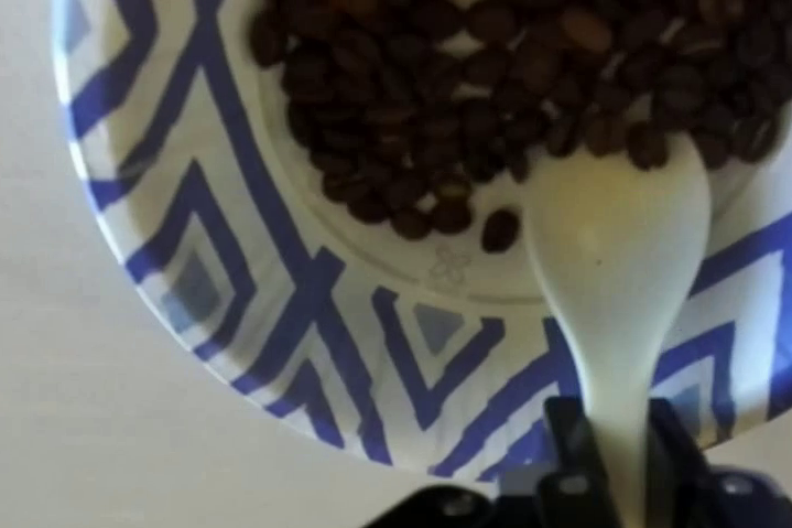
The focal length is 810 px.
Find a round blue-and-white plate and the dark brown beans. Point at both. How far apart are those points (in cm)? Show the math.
Round blue-and-white plate: pixel (409, 408), depth ~ 17.5 cm
Dark brown beans: pixel (431, 110), depth ~ 15.7 cm
Gap across the image ~ 5.9 cm
Depth gap = 17.5 - 15.7 = 1.8 cm
Distance = sqrt(gap across the image**2 + depth gap**2) = sqrt(5.9**2 + 1.8**2) = 6.2 cm
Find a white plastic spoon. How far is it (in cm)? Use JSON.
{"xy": [617, 243], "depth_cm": 16.1}
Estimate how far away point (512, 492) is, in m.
0.135
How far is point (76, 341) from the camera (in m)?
0.202
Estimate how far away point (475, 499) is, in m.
0.121
